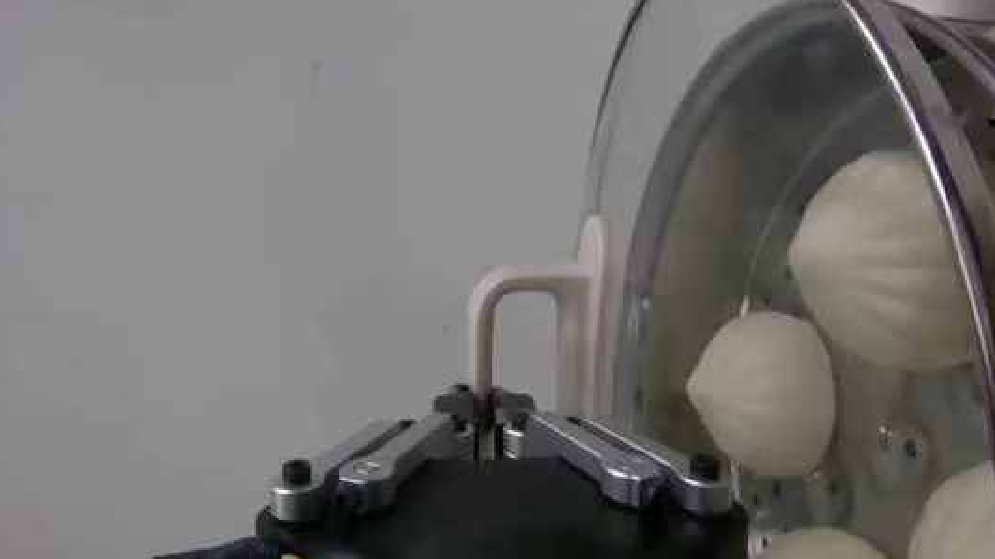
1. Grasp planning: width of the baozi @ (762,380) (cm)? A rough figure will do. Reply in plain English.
6 centimetres or so.
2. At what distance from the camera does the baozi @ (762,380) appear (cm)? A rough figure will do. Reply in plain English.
That's 27 centimetres.
